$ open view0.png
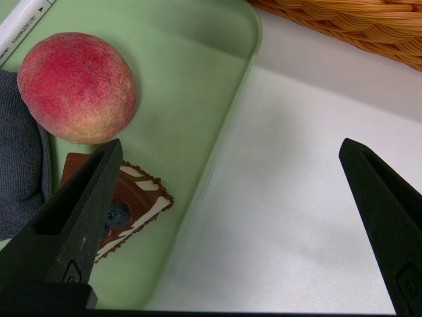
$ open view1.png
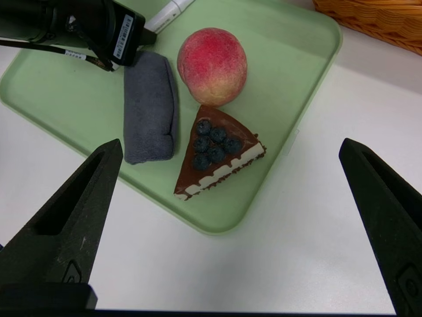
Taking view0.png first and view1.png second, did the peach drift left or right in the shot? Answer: Right.
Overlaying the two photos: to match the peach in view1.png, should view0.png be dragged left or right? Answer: Right.
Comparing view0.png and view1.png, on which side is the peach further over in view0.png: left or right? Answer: Left.
